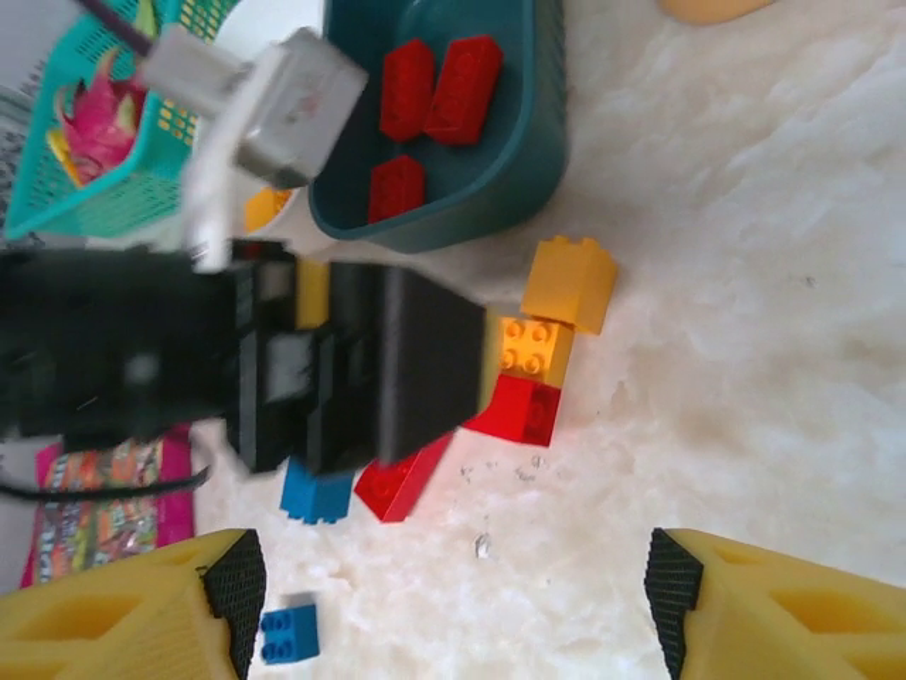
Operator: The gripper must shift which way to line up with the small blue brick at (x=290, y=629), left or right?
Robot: Left
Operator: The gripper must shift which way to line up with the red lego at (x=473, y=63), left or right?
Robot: Right
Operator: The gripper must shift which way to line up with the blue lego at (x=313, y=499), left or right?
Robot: Left
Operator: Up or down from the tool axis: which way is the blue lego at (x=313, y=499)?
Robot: Down
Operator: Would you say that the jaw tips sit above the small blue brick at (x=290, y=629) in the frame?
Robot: Yes
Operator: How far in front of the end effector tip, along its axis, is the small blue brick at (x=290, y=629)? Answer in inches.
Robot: 6.7 in
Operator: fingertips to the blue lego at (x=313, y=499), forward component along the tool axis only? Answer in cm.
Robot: 20.3 cm
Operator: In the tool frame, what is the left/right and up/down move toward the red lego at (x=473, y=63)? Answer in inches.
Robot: Right by 0.5 in, then up by 3.2 in
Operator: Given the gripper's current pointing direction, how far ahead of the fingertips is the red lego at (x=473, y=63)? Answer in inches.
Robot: 12.8 in
